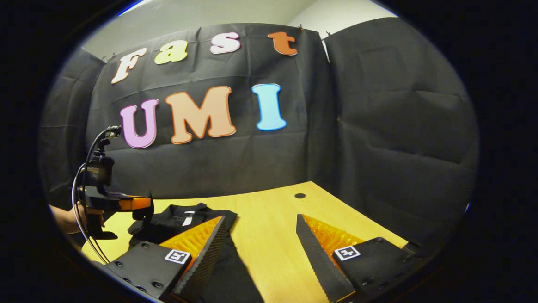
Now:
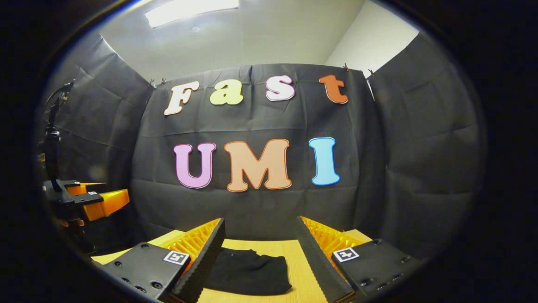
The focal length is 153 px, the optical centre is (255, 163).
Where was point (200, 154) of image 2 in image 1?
[144, 111]
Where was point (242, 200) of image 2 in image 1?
[188, 152]
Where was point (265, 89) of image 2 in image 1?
[210, 44]
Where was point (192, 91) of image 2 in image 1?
[139, 57]
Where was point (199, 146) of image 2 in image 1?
[143, 104]
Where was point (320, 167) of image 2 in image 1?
[265, 112]
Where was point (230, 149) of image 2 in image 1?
[172, 101]
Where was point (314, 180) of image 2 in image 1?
[259, 125]
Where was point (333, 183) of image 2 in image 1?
[280, 128]
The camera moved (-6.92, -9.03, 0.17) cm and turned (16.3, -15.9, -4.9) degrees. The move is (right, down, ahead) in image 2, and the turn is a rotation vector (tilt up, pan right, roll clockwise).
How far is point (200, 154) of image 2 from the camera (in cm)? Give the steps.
Match in image 1: (144, 111)
Lens distortion: too large to triangulate
Depth ~ 85.0 cm
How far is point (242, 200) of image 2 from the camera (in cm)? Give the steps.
Match in image 1: (188, 152)
Lens distortion: too large to triangulate
Depth ~ 78.9 cm
